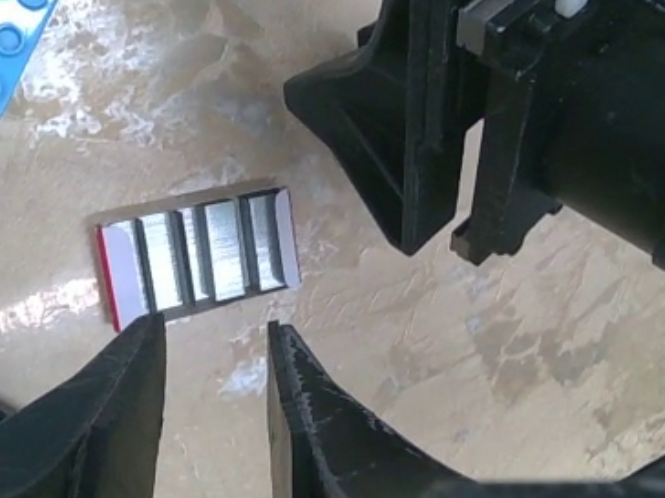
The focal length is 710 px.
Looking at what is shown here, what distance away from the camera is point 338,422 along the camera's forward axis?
0.093m

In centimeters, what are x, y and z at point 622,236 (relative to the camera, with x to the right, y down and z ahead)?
(6.8, -0.3, 17.5)

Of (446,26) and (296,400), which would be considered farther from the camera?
(446,26)

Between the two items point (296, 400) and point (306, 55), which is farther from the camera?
point (306, 55)

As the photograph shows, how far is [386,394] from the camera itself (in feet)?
1.037

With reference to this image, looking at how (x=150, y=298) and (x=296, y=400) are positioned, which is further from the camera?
(x=150, y=298)

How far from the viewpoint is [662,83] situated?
157 millimetres

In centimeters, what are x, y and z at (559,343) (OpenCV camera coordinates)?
(11.0, 4.6, 36.4)

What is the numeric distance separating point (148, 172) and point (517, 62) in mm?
142

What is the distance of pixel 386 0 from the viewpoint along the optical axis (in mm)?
162

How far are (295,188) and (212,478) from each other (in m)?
0.119

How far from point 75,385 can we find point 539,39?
11.0 cm

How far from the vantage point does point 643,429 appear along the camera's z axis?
408 mm

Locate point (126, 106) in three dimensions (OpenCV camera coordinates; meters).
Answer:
(-0.071, -0.049, 0.238)

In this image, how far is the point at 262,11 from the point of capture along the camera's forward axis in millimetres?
257

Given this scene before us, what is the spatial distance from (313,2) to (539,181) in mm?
127

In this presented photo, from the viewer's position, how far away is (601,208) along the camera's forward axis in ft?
0.566

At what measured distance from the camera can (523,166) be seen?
0.571ft

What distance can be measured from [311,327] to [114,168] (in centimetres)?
10.3

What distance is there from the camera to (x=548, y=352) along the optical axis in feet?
1.186

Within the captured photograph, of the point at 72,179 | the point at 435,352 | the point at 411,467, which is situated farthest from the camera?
the point at 435,352

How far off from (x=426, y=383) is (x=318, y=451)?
250 millimetres

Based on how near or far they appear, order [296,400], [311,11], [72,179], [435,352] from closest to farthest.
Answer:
[296,400] < [72,179] < [311,11] < [435,352]
